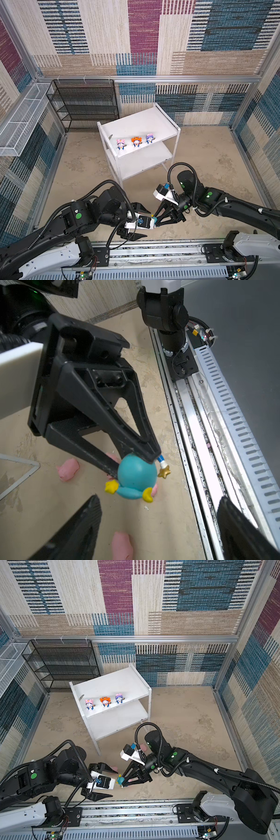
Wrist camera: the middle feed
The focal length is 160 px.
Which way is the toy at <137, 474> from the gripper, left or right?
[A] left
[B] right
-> A
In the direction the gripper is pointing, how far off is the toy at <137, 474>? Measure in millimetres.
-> 16 millimetres.
